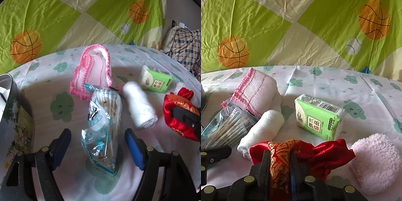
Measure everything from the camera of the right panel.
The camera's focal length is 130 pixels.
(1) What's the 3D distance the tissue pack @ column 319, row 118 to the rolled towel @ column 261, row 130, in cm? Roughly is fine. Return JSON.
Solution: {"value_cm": 7}
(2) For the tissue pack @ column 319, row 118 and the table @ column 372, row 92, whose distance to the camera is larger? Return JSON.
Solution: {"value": "table"}
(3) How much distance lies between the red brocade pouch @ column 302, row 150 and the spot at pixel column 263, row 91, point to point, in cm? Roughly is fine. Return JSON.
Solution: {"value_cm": 14}
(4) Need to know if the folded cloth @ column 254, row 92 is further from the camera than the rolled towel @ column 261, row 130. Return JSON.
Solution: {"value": true}
